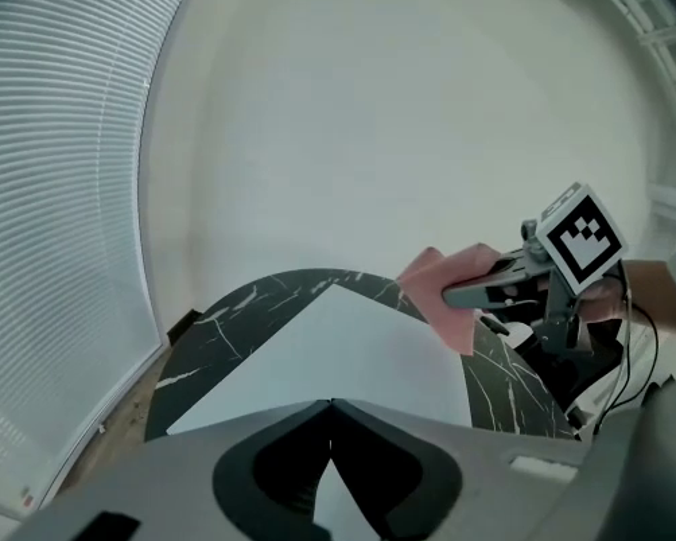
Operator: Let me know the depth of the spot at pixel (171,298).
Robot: Around 34.1 inches
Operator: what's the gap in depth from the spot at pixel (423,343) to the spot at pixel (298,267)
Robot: Around 25.5 inches
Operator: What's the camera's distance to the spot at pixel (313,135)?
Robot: Around 29.1 inches
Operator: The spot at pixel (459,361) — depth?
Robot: Around 10.1 inches
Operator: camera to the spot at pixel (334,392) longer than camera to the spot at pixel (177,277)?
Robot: No
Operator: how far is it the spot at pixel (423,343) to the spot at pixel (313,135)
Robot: Around 32.4 inches
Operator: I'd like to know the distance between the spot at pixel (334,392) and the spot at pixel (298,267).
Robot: Around 31.0 inches
